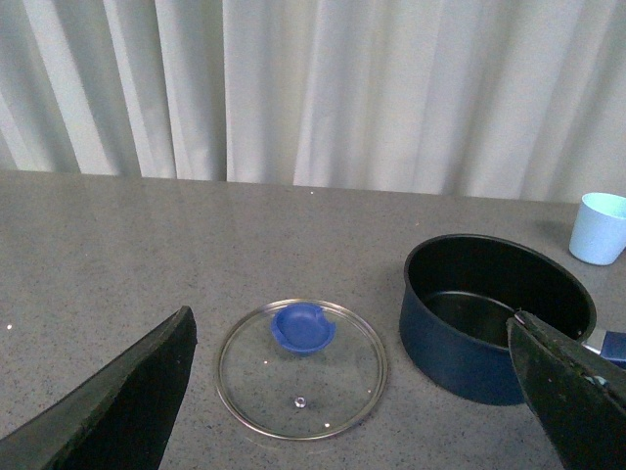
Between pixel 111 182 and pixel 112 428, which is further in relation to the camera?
pixel 111 182

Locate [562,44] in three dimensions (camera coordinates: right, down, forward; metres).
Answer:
(0.373, -0.292, 0.576)

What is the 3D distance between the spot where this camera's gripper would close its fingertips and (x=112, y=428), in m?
0.057

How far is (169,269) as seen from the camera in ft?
1.688

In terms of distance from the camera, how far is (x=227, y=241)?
57.6 cm

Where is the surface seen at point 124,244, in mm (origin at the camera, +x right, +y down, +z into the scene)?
(-274, 5, 567)

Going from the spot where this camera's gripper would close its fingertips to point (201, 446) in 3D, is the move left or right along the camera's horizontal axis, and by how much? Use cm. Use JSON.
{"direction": "left", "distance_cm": 9.8}

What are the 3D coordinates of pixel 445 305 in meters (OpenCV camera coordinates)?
(0.157, 0.075, 0.460)

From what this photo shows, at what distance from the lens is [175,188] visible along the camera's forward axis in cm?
73.3

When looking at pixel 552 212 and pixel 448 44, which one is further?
pixel 552 212

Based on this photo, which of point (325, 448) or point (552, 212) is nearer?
point (325, 448)

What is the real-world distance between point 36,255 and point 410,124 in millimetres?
602

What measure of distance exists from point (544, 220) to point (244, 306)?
0.526 metres

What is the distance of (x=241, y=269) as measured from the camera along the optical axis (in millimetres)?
517

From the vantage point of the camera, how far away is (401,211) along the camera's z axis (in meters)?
0.670

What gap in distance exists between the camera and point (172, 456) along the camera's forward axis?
30.3 centimetres

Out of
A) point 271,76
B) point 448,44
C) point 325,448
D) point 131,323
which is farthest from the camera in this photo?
point 271,76

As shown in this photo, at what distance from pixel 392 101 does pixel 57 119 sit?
62.9 centimetres

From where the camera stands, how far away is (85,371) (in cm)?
37.2

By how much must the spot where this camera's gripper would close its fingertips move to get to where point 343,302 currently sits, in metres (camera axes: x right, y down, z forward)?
(0.029, 0.051, 0.366)

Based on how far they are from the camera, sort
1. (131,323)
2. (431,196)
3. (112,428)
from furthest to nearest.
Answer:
(431,196) → (131,323) → (112,428)

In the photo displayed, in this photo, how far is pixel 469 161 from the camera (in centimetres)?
71.1

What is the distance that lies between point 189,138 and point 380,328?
1.570 ft

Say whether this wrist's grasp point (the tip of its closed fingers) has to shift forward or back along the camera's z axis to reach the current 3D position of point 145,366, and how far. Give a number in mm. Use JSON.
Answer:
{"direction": "back", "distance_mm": 26}

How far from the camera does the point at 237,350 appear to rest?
39.5 cm

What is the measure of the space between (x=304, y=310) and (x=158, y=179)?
0.522 meters

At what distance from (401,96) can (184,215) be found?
0.406 m
